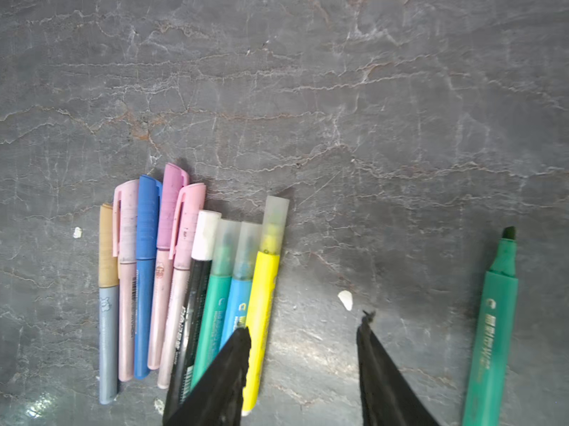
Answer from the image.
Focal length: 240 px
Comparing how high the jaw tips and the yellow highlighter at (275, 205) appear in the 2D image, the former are lower.
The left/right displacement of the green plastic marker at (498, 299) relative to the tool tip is 111 millimeters to the right.
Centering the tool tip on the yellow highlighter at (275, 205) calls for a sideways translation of 14 millimeters to the left.
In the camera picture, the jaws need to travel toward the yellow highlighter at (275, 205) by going up.
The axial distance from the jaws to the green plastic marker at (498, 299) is 34 millimeters.
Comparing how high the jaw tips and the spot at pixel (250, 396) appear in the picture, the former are higher.
